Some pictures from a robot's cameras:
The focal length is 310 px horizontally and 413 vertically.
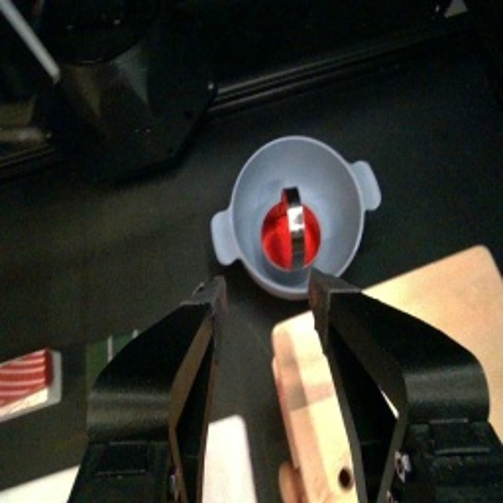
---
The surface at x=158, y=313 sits 39 centimetres from the camera.
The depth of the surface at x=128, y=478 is 7 centimetres.
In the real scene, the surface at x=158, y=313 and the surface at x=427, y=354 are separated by 36 centimetres, point to point.
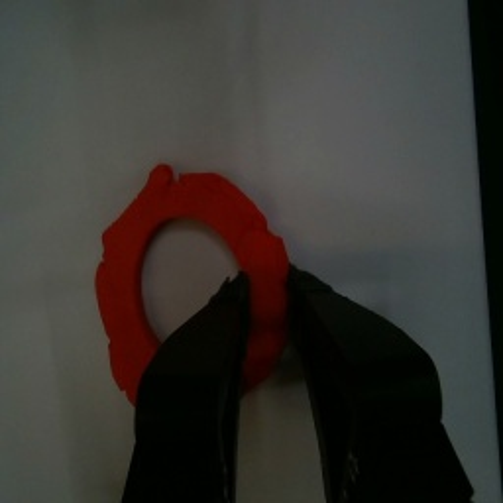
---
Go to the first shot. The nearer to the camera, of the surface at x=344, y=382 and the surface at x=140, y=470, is the surface at x=140, y=470.
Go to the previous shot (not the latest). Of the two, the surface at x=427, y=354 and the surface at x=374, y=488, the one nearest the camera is the surface at x=427, y=354.
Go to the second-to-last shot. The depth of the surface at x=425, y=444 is 7 centimetres.
